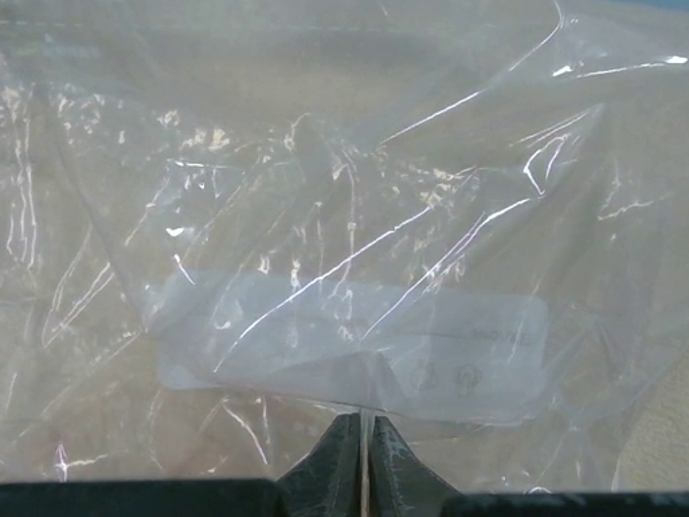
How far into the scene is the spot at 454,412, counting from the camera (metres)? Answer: Around 0.180m.
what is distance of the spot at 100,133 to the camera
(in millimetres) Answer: Around 194mm.
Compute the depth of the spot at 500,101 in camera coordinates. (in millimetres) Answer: Around 187mm.
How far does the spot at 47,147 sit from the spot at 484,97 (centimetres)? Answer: Around 14.3cm.
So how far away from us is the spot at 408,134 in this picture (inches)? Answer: Around 7.4in.
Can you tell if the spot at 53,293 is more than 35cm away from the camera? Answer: No.
